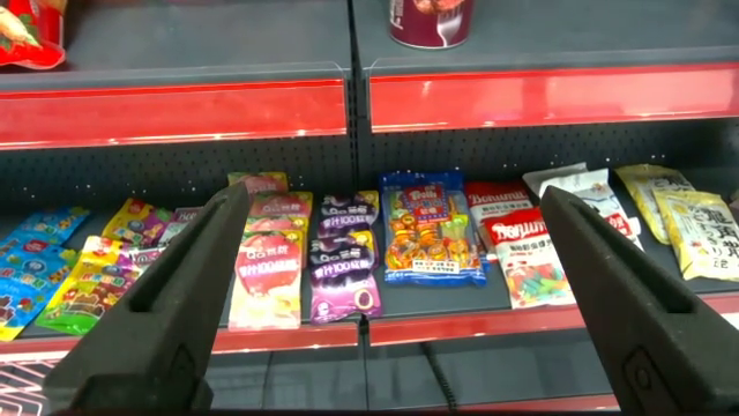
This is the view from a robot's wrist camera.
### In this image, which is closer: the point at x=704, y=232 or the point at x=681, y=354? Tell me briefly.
The point at x=681, y=354 is closer.

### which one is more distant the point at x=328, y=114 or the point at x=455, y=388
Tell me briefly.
The point at x=455, y=388 is more distant.

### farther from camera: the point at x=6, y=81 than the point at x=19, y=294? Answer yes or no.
No.

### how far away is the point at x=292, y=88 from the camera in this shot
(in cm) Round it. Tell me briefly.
Looks like 26 centimetres.

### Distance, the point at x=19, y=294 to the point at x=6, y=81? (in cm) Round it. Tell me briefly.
The distance is about 51 centimetres.

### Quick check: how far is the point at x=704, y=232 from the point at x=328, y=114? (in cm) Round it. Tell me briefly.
74 centimetres or so.

